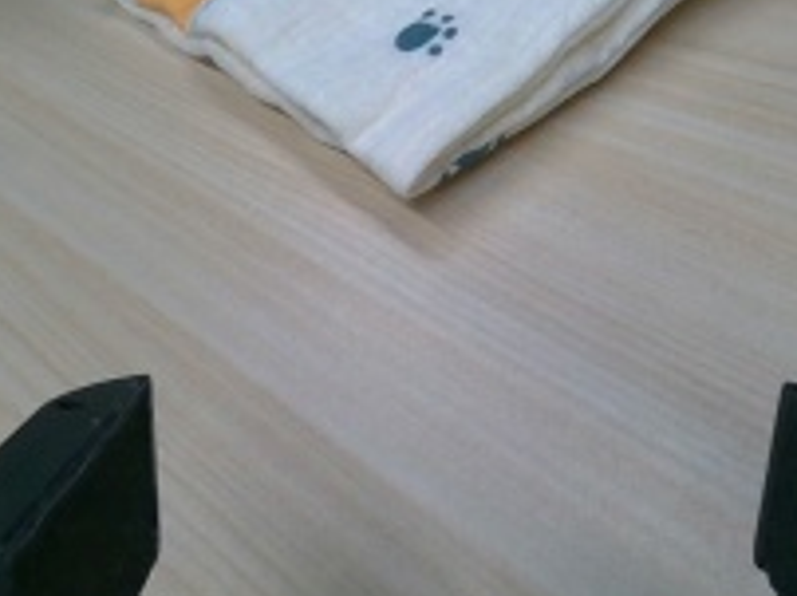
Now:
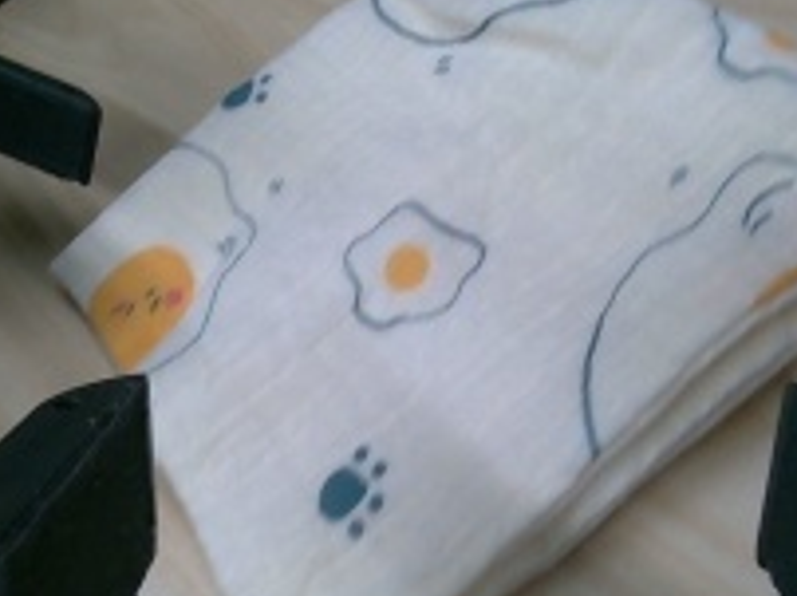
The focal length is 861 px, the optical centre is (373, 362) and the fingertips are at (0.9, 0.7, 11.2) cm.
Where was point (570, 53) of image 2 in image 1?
out of view
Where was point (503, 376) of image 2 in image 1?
out of view
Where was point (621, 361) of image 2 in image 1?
out of view
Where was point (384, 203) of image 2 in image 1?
out of view
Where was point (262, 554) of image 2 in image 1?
[349, 77]
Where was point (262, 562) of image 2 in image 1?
[350, 81]
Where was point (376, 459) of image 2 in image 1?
[443, 14]
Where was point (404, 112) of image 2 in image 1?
out of view
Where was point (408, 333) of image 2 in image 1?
out of view
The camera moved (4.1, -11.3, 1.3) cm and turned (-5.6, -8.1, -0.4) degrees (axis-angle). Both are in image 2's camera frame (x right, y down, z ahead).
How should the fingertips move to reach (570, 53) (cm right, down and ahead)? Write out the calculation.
In image 1: out of view, so can't triangulate
Depth ~ 18.5 cm
Right of the camera = (x - centre x) * depth / focal length = (570 - 373) * 18.5 / 861 = 4.2 cm
Down from the camera = (y - centre y) * depth / focal length = (53 - 362) * 18.5 / 861 = -6.6 cm
From the fingertips = (right, down, depth) - fingertips = (4.2, -6.6, 18.5) - (0.9, 0.7, 11.2) = (3.3, -7.3, 7.3) cm
If I closed now, would that point be between the fingertips? no
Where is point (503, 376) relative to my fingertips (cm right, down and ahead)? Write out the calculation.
In image 1: out of view, so can't triangulate
Depth ~ 15.9 cm
Right of the camera = (x - centre x) * depth / focal length = (503 - 373) * 15.9 / 861 = 2.4 cm
Down from the camera = (y - centre y) * depth / focal length = (376 - 362) * 15.9 / 861 = 0.3 cm
From the fingertips = (right, down, depth) - fingertips = (2.4, 0.3, 15.9) - (0.9, 0.7, 11.2) = (1.5, -0.4, 4.7) cm
If I closed now, would that point be between the fingertips? no
